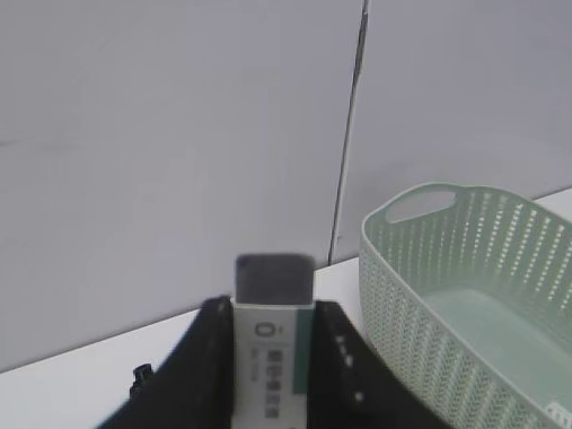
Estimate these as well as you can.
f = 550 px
Give me the depth of the spot at column 249, row 212. Round it.
41 cm.
Determine whether the spot at column 310, row 313 is positioned at a distance of less than 25 cm from the camera. (Y/N)
Y.
How far off is the spot at column 310, row 313 from the spot at column 393, row 404? Round it.
3 cm.
Measured from the camera, is the spot at column 393, row 404 farther than the spot at column 381, row 140? (Y/N)
N.
How far is the spot at column 389, row 280 from where the picture was taken? Round it.
34 cm.
From the camera, how far is the spot at column 17, row 136? Round it.
29 cm.
How much distance separates the camera from the spot at column 111, row 368? Round it.
37 cm.
What is the Euclidean distance between the spot at column 111, row 368 and the spot at column 381, row 140? Round it.
26 cm.
